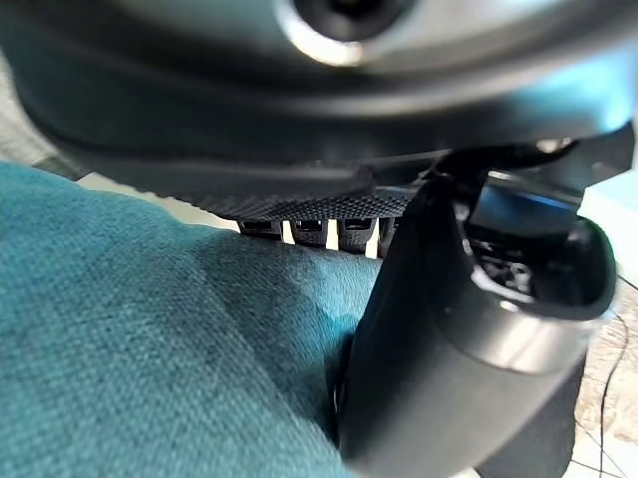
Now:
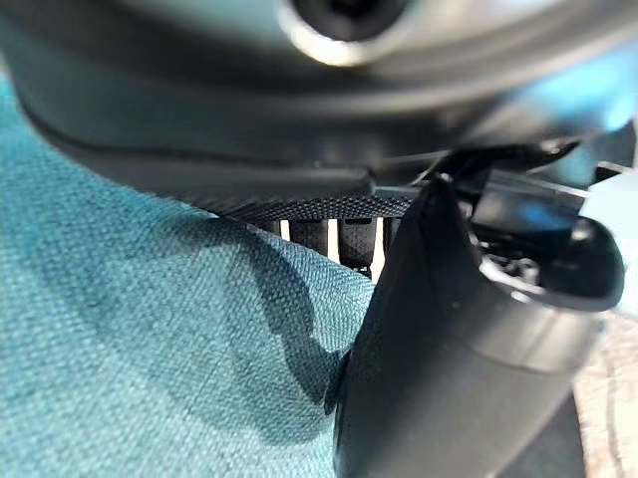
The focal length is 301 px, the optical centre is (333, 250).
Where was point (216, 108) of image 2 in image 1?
on the gripper
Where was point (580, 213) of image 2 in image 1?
on the gripper
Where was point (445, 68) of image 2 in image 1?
moved
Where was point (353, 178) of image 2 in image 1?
on the gripper
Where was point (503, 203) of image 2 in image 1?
moved
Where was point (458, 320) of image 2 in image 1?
on the gripper
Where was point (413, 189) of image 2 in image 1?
on the gripper
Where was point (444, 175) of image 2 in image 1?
on the gripper
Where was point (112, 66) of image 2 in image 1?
on the gripper
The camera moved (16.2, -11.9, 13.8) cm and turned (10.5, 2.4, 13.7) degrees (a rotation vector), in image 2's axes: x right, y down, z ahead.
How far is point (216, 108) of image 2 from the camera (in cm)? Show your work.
In image 1: it moves with the camera, so can't triangulate
Depth by eye ≈ 5.1 cm
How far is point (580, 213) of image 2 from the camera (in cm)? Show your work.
In image 1: it moves with the camera, so can't triangulate
Depth by eye ≈ 6.5 cm
